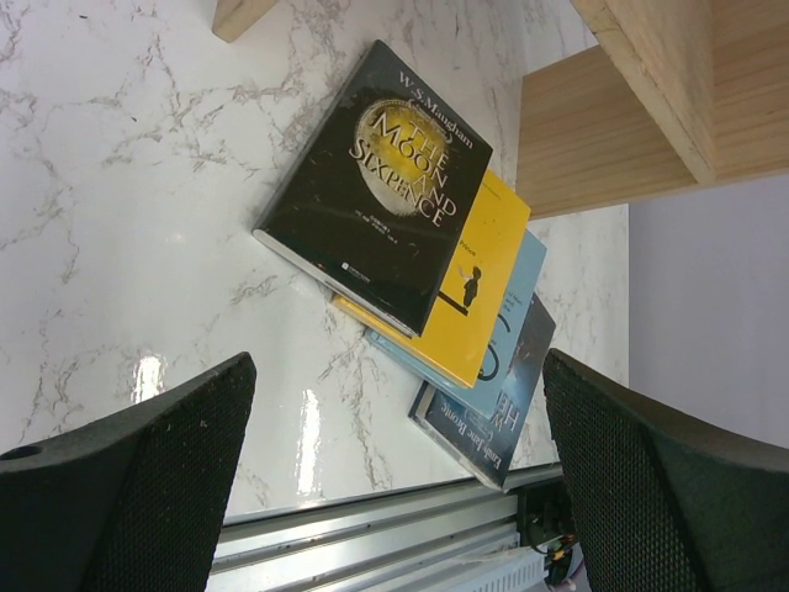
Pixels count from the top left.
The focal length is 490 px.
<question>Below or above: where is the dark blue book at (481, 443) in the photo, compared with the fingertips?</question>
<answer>below</answer>
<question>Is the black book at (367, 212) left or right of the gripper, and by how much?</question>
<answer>0.024 m to the left</answer>
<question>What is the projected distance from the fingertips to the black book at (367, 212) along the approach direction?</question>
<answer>roughly 0.212 m</answer>
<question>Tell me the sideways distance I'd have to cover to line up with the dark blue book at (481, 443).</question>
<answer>0.082 m to the right</answer>
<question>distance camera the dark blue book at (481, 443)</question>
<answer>roughly 0.481 m</answer>
